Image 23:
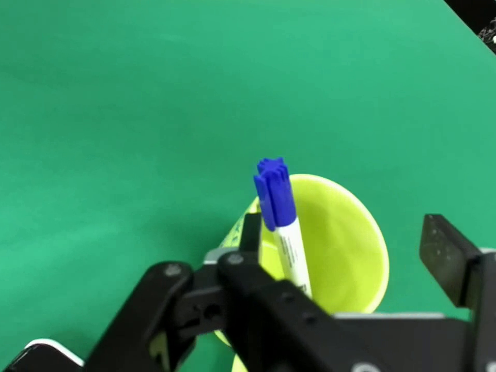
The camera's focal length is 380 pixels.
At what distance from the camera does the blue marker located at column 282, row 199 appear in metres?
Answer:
about 0.158 m
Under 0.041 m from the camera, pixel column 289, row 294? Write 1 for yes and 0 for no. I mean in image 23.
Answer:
0
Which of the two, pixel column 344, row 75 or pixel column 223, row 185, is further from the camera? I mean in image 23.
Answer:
pixel column 344, row 75
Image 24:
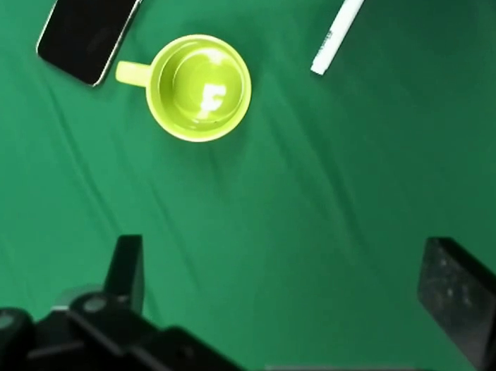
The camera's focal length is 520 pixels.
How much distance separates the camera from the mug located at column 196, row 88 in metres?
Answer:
about 0.504 m
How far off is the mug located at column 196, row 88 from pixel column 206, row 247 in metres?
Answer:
about 0.167 m
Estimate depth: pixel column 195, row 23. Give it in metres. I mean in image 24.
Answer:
about 0.498 m
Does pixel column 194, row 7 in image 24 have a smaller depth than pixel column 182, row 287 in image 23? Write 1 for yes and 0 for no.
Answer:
0
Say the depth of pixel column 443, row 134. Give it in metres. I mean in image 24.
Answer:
about 0.517 m
